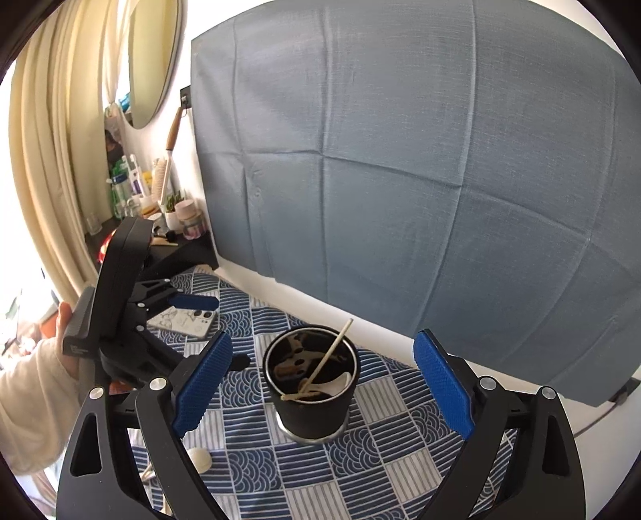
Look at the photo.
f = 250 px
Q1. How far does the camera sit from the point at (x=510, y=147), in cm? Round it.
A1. 20 cm

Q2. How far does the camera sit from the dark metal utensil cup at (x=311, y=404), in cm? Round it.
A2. 21 cm

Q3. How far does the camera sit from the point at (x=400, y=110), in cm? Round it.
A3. 26 cm

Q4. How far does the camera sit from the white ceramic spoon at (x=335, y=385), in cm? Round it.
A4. 27 cm

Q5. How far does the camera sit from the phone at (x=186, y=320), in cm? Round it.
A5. 47 cm

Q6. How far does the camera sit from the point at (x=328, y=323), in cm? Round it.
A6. 52 cm

